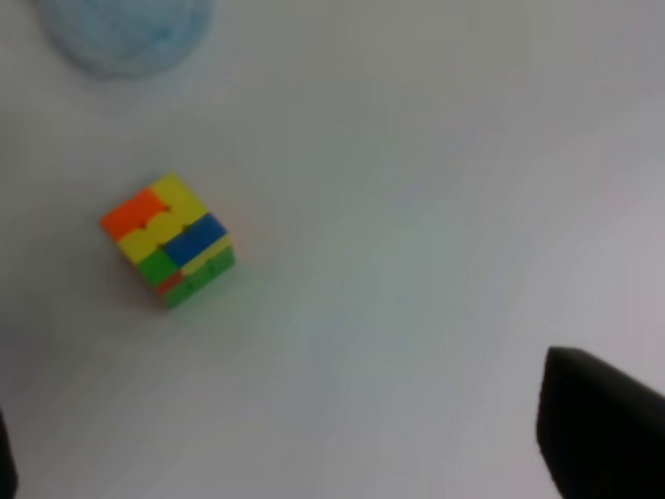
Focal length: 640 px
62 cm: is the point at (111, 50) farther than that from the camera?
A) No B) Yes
A)
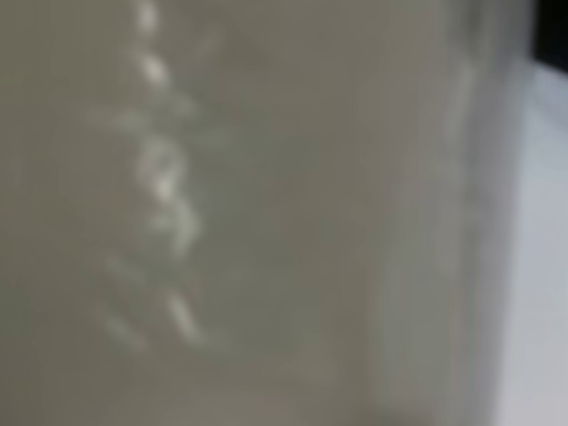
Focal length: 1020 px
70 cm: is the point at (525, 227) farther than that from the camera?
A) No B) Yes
A)
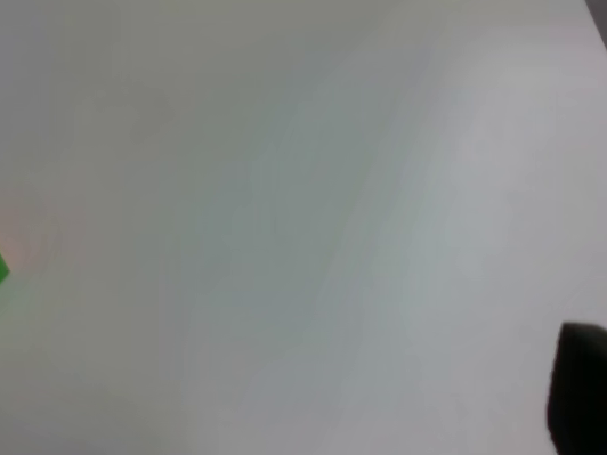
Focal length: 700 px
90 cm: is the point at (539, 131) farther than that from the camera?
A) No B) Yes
A)
